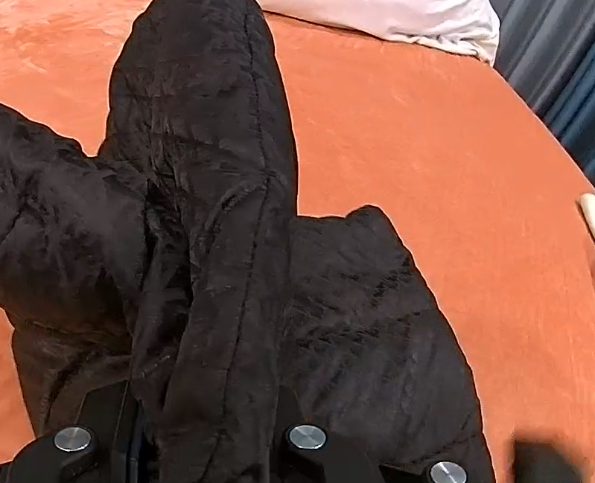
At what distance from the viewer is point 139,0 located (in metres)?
0.722

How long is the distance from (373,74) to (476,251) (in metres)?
0.414

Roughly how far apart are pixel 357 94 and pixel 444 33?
1.787 ft

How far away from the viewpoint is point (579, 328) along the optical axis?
2.061 feet

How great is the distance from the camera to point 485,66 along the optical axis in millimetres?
1232

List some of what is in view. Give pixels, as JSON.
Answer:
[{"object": "black padded jacket", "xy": [208, 212]}]

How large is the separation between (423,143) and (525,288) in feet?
0.949

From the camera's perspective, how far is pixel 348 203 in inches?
22.09

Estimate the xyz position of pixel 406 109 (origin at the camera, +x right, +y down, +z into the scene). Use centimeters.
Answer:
(20.8, -23.7, 80.6)

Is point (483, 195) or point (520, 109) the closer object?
point (483, 195)

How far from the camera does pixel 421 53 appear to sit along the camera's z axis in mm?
1049

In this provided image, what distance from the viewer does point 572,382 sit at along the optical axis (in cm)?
54.4

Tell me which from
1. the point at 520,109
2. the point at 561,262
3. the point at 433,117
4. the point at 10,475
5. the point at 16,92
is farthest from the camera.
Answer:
the point at 520,109

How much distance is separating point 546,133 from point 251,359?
1.300m

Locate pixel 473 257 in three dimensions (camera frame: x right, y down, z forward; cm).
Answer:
(24.7, 2.1, 60.6)

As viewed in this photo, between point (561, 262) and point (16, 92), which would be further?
point (561, 262)

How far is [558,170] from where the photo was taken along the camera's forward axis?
0.999 meters

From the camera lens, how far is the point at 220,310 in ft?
0.288
